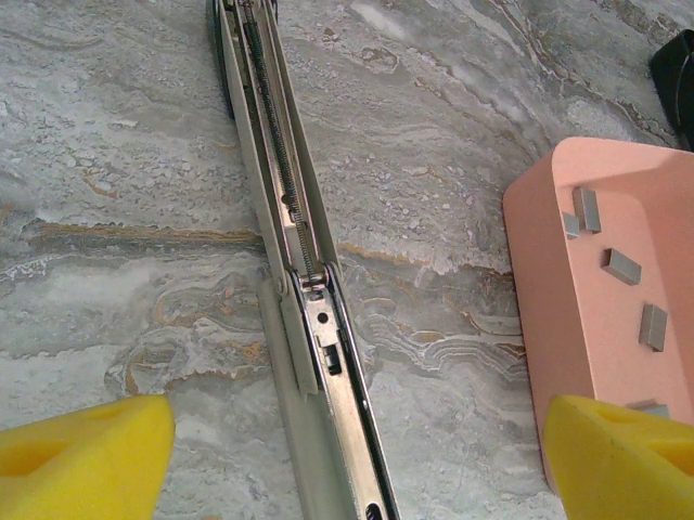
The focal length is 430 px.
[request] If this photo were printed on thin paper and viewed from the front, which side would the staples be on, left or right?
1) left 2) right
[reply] 2
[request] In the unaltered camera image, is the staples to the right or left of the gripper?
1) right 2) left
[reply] 1
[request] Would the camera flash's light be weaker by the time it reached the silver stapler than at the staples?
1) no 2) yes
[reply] 1
